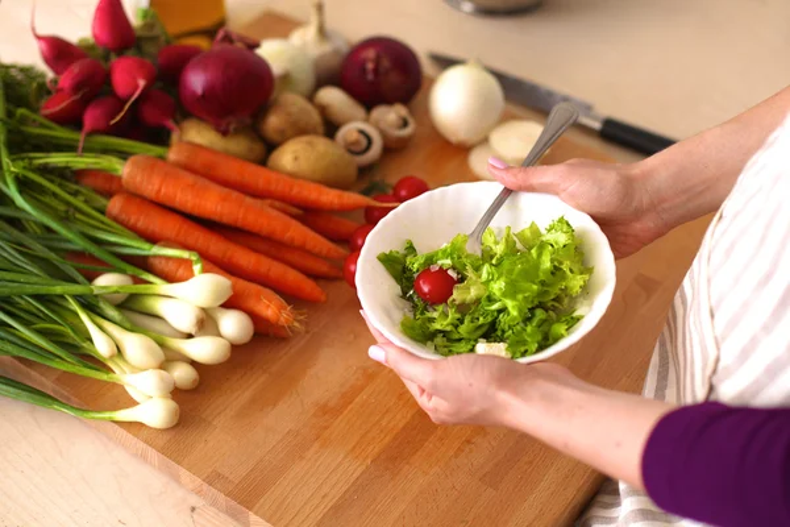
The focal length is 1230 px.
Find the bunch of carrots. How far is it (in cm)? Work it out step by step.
Pixel: (231, 221)
Endpoints: (30, 156), (341, 269)
Apparent span = sqrt((341 - 30)**2 + (269 - 156)**2) = 331 px
True span ~ 25.3 cm
Distance from the camera = focal length * true span / apparent span = 1230 * 25.3 / 331 = 94.0 cm
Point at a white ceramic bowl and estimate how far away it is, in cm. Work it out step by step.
Pixel: (461, 219)
Endpoints: (361, 253), (611, 250)
Apparent span = sqrt((611 - 361)**2 + (253 - 250)**2) = 250 px
True span ~ 17.0 cm
Distance from the camera = focal length * true span / apparent span = 1230 * 17.0 / 250 = 83.6 cm
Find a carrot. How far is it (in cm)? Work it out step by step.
Pixel: (265, 181)
Endpoints: (167, 152), (391, 204)
Apparent span = sqrt((391 - 167)**2 + (204 - 152)**2) = 230 px
True span ~ 18.0 cm
Distance from the camera = focal length * true span / apparent span = 1230 * 18.0 / 230 = 96.3 cm
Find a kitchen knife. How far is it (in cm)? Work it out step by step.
Pixel: (586, 108)
Endpoints: (428, 53), (670, 145)
Apparent span = sqrt((670 - 428)**2 + (145 - 53)**2) = 259 px
True span ~ 22.3 cm
Distance from the camera = focal length * true span / apparent span = 1230 * 22.3 / 259 = 105.9 cm
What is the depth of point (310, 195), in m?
0.96
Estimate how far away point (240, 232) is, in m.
0.97
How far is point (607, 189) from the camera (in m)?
0.82
